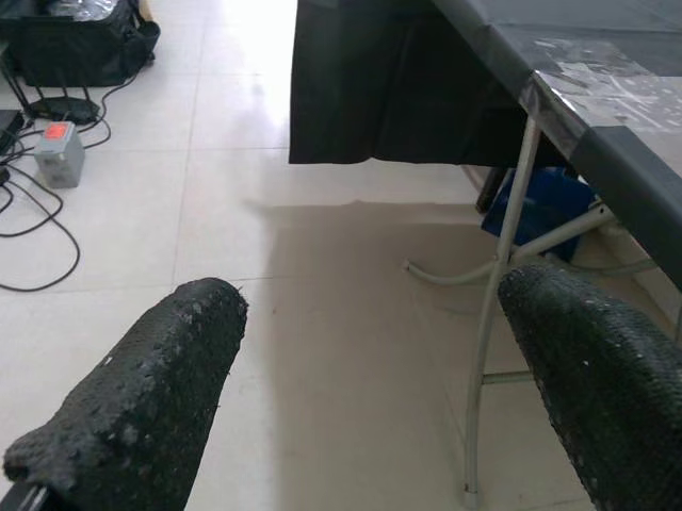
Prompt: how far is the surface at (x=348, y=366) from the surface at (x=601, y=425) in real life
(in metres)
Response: 0.821

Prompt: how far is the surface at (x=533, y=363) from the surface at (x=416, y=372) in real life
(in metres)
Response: 0.824

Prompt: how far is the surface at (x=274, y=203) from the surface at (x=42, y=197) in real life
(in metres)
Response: 0.582

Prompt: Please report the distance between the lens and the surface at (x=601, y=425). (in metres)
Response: 0.068

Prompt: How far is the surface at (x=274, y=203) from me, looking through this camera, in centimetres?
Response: 115.8

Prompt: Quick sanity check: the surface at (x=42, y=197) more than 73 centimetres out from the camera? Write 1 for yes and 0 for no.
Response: 1

